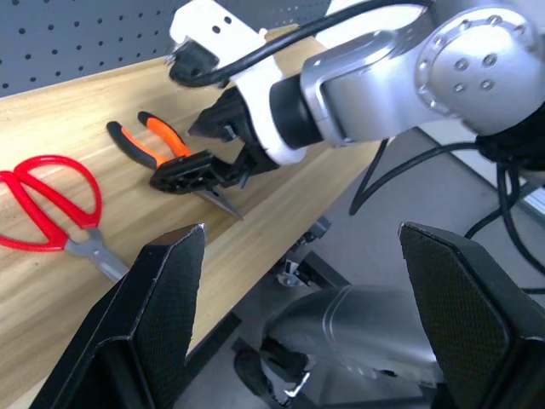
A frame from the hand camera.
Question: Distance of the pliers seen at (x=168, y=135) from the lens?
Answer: 0.344 meters

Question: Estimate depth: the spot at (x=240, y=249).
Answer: 0.311 meters

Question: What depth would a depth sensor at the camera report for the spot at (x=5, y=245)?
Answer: 0.238 meters

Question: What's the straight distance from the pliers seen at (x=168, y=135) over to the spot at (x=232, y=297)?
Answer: 0.178 meters

